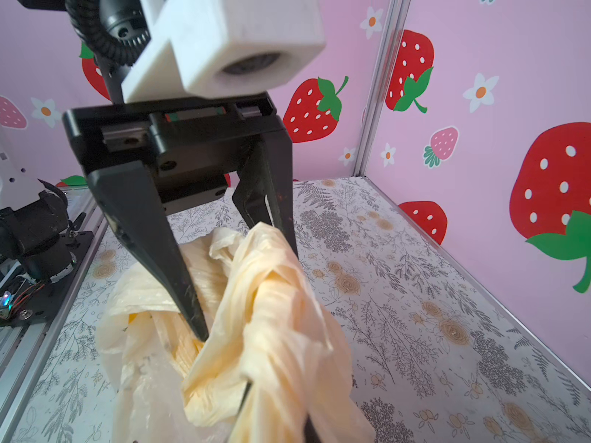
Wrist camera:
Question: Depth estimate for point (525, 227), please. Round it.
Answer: Around 18 inches.

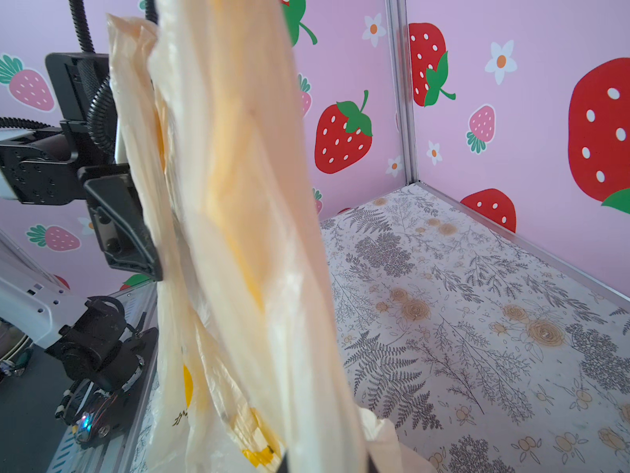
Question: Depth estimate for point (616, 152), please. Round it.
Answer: Around 13 inches.

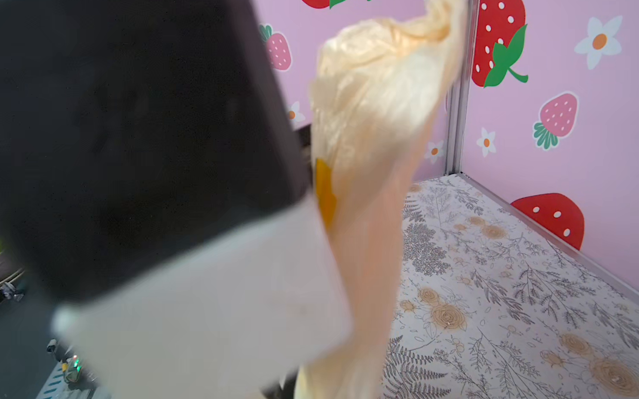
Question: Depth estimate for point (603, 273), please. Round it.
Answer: Around 18 inches.

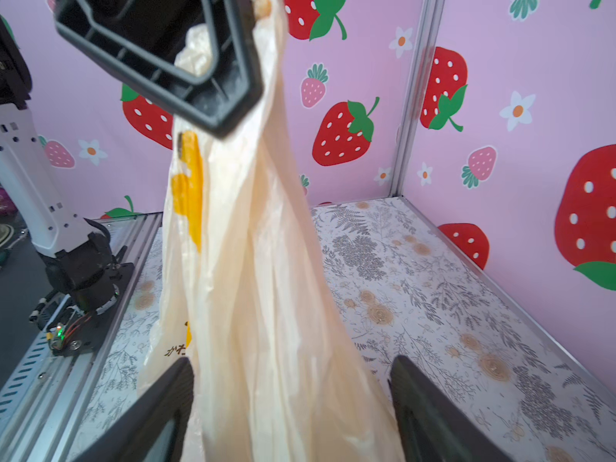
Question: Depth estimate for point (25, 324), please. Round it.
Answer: Around 17 inches.

